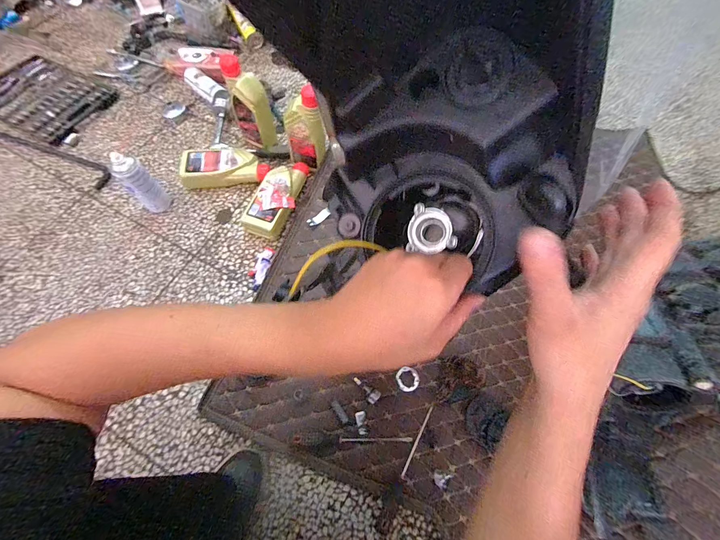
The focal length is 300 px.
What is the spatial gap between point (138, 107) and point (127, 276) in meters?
0.598

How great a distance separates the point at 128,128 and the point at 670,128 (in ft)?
5.911

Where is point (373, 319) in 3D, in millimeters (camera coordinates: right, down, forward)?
(9, 34, 207)

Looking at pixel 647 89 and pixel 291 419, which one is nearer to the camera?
pixel 291 419

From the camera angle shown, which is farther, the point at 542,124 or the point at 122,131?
the point at 122,131

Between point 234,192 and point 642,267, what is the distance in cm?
89.9

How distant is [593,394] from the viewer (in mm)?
203

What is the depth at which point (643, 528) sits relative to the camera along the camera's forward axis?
1.742 ft

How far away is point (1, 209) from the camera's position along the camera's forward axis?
2.676 feet

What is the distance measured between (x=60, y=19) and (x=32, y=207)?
2.836 ft

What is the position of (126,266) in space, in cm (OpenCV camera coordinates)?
(-60.0, -1.0, 77.6)

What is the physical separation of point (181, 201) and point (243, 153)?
22.4 centimetres

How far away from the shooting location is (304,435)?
63.8 centimetres

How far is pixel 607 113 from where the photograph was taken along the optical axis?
1064 mm

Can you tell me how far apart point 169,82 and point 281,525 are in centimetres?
130.1

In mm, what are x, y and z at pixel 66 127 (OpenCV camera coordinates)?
(-896, -436, 923)

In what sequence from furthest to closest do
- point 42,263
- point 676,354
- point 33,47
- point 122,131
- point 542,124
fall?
1. point 33,47
2. point 122,131
3. point 42,263
4. point 676,354
5. point 542,124

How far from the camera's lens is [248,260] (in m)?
0.793

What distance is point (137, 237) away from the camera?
804 millimetres

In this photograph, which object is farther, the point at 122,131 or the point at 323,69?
the point at 122,131

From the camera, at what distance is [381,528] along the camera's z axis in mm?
581

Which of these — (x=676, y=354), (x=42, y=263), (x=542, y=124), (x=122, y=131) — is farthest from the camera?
(x=122, y=131)

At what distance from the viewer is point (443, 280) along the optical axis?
0.660 feet
